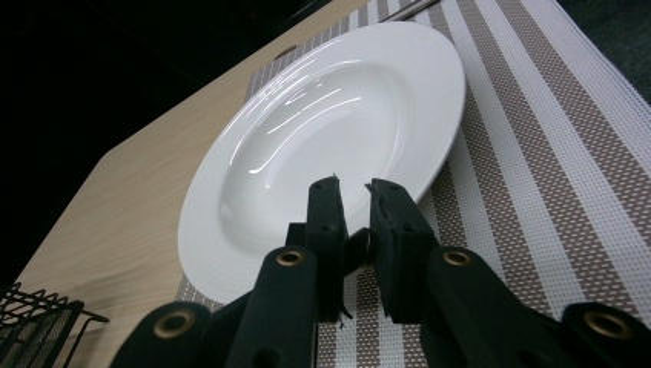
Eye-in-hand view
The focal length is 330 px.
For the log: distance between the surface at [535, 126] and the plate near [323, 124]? It's about 14.7 cm.
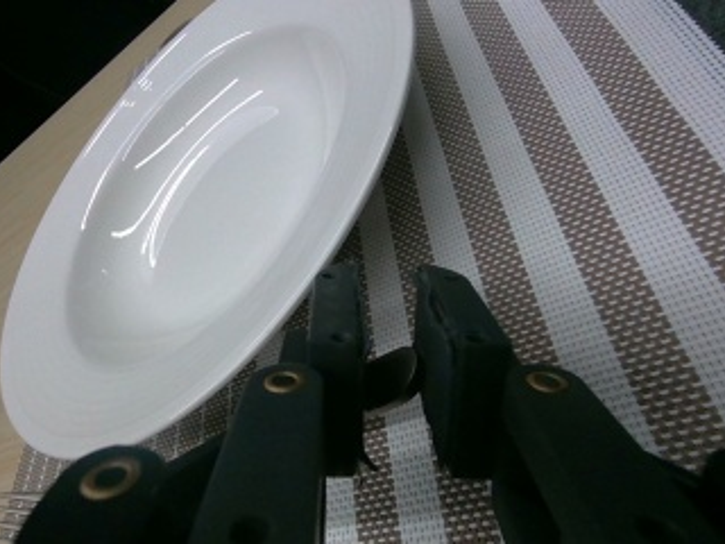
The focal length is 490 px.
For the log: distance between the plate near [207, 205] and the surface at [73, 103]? It's about 36.7 cm.
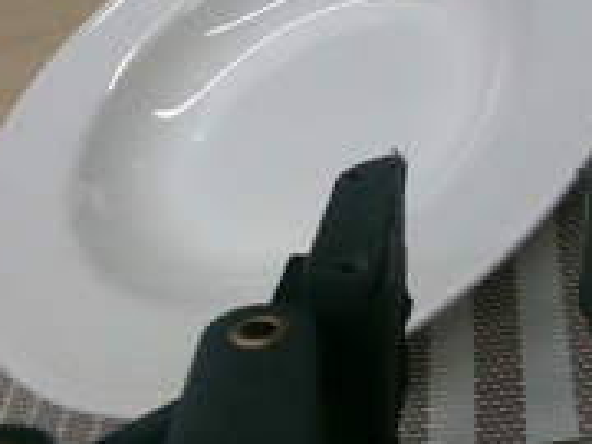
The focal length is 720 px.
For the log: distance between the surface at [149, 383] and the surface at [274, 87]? It's about 12.6 cm.
